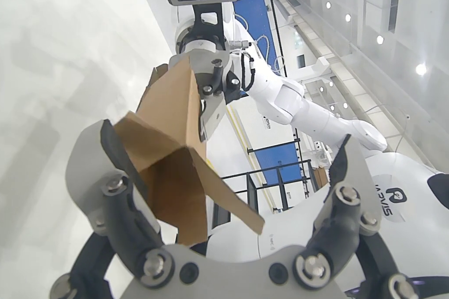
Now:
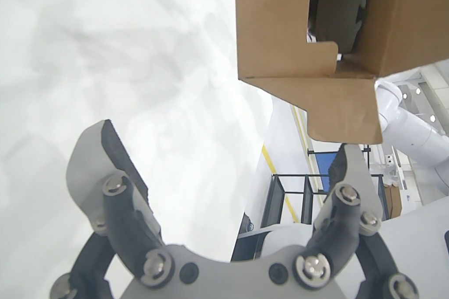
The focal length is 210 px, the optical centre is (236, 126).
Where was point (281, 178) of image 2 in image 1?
[226, 180]
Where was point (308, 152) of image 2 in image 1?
[247, 151]
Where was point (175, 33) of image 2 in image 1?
[66, 48]
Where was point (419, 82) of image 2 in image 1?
[331, 76]
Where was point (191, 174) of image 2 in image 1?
hidden
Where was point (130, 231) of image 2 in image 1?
on the gripper
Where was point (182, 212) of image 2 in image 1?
hidden
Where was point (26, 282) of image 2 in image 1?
out of view
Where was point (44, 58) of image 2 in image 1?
out of view
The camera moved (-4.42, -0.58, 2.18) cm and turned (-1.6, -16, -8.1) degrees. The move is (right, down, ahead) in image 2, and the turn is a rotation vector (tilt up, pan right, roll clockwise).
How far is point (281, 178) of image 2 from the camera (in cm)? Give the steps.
Same point in image 1: (226, 180)
Lens distortion: small
Corrected for the turn = (226, 180) rotated by (1.6, 16, 8.1) degrees = (278, 177)
Disparity in x = 278 − 281 = -3 px, too small to triangulate
Depth by eye ≈ 260.5 cm
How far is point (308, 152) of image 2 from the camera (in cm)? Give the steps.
Same point in image 1: (247, 151)
Lens distortion: small
Corrected for the turn = (247, 151) rotated by (1.6, 16, 8.1) degrees = (304, 152)
Disparity in x = 304 − 308 = -4 px, too small to triangulate
Depth by eye ≈ 400.7 cm
